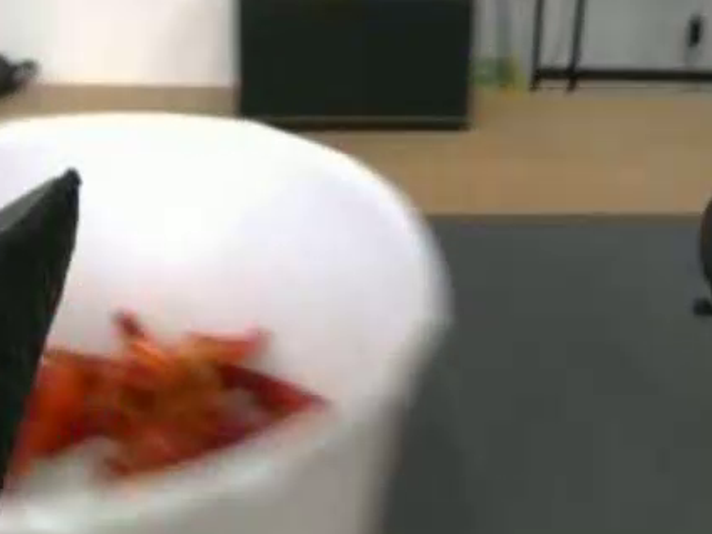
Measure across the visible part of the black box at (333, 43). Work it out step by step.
Real size ~ 19.3 cm
Opposite edges: (238, 41), (471, 48)
Size in pixels = sqrt((471 - 238)**2 + (48 - 41)**2) = 233 px
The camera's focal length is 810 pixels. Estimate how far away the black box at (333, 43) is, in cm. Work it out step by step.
Depth = focal length * real size / size in pixels = 810 * 19.3 / 233 = 67.1 cm
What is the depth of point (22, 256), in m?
0.109
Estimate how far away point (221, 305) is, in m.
0.374
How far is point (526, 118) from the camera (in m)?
0.752
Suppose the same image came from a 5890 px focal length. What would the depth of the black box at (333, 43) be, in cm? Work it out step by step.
Depth = focal length * real size / size in pixels = 5890 * 19.3 / 233 = 487.9 cm
